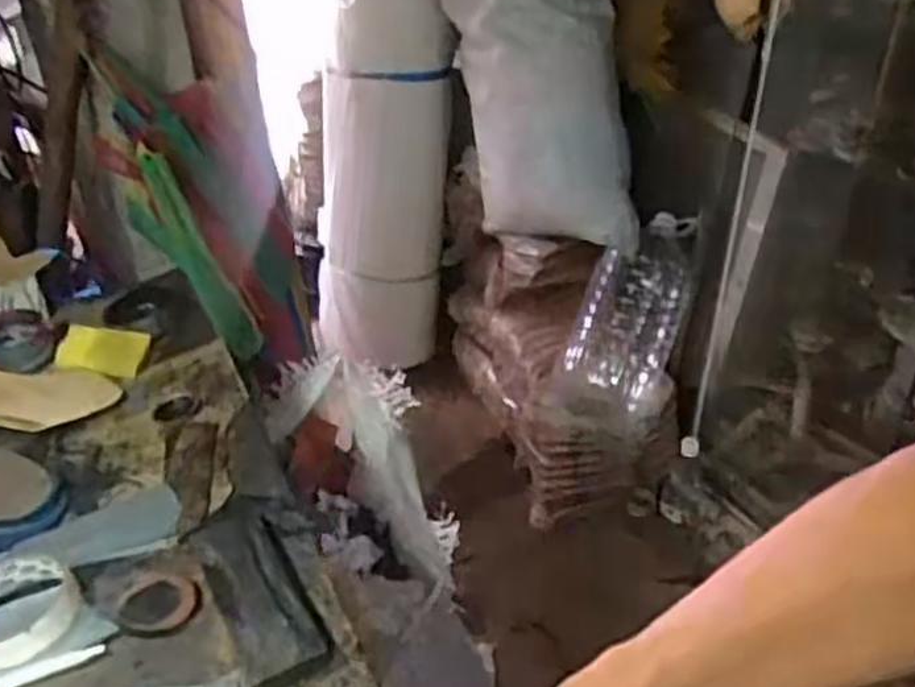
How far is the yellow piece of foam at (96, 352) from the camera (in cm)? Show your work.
Edge pixels: (60, 342), (145, 359)
Actual size ≈ 9.1 cm
Apparent size = sqrt((145 - 60)^2 + (359 - 342)^2) = 87 px
Focal length ≈ 910 px
Depth = focal length * actual size / apparent size = 910 * 9.1 / 87 = 95.2 cm
